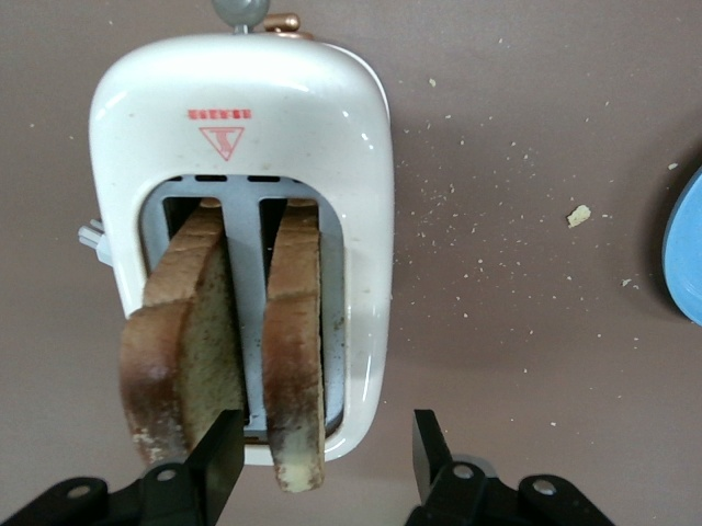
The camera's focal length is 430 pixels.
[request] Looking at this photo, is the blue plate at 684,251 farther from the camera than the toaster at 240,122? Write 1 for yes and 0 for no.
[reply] 1
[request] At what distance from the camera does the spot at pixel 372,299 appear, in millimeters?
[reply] 195 millimeters, roughly.
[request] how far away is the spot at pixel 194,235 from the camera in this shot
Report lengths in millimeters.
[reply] 183 millimeters.
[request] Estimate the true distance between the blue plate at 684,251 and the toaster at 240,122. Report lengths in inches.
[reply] 14.2 inches
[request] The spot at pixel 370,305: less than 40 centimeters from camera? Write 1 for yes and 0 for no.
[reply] 1
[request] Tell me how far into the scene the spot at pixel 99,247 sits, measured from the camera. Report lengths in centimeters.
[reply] The camera is 33.1 centimeters from the spot at pixel 99,247.
